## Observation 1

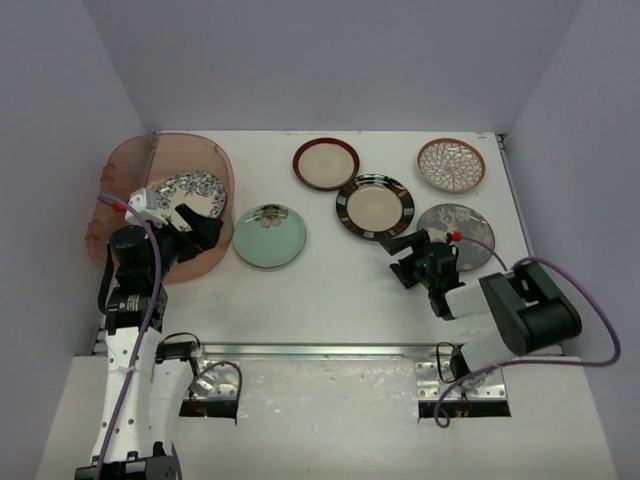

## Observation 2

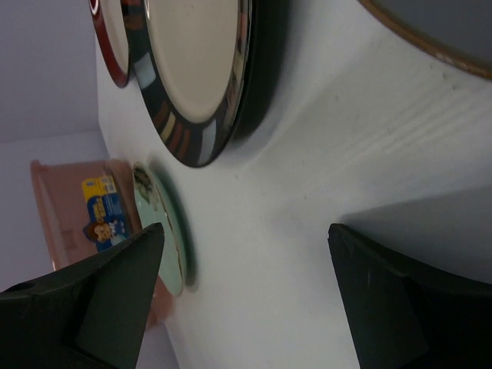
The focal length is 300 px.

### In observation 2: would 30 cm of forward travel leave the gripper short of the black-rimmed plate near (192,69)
no

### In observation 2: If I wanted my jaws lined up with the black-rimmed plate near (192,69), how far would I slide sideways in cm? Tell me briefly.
Approximately 4 cm to the left.

